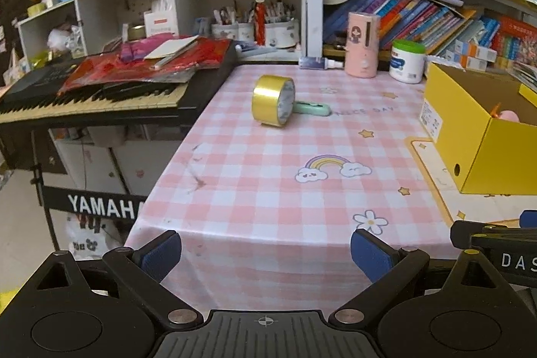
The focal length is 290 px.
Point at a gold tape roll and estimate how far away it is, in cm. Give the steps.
Pixel: (273, 105)
Endpoints: (269, 125), (276, 75)
Span in the image = √((276 − 269)² + (125 − 75)²) = 50 px
True span ≈ 8.1 cm
Depth = focal length × true span ÷ span in the image = 290 × 8.1 ÷ 50 = 47.0 cm
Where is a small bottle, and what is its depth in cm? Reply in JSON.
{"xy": [320, 64], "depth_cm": 71.6}
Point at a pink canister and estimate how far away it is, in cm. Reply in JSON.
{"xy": [362, 44], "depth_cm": 63.0}
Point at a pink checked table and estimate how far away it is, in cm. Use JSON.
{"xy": [266, 191], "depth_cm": 35.1}
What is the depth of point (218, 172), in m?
0.385
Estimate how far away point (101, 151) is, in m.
1.102
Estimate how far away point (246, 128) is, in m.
0.479
